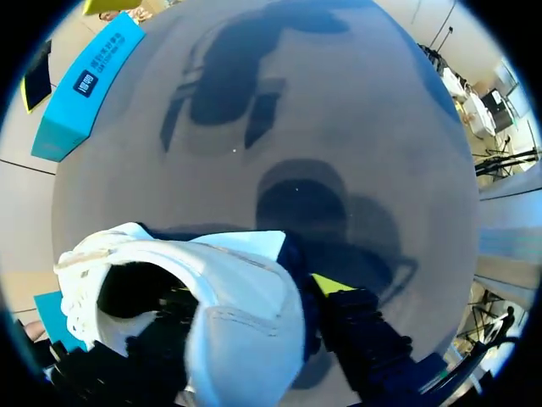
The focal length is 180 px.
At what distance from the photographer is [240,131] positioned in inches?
5.83

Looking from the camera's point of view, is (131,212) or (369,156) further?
(131,212)

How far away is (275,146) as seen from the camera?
0.469 feet

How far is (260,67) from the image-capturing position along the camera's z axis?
15.3 centimetres

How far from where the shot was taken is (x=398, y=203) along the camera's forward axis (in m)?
0.13

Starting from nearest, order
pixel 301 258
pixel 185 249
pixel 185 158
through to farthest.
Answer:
pixel 185 249, pixel 301 258, pixel 185 158

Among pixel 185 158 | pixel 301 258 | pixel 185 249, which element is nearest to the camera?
pixel 185 249

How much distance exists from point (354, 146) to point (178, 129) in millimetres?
173

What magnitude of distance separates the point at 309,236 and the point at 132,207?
188 millimetres

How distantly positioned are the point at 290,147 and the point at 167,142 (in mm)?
128

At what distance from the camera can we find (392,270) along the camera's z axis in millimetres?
122

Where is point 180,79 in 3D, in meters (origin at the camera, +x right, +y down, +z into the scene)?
(-0.115, -0.167, 0.167)

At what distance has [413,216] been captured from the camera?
123mm

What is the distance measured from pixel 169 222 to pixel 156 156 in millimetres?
75

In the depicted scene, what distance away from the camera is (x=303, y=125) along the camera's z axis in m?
0.14

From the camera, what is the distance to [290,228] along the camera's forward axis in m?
0.14

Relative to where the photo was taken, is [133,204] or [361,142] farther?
[133,204]

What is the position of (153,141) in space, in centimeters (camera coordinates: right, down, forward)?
(-13.1, -7.5, 16.2)

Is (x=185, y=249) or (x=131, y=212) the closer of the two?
(x=185, y=249)

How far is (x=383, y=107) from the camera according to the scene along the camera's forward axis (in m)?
0.13

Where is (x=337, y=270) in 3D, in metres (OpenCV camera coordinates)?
(0.054, 0.050, 0.129)

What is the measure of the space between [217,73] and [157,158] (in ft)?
0.39

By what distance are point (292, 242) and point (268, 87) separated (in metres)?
0.15
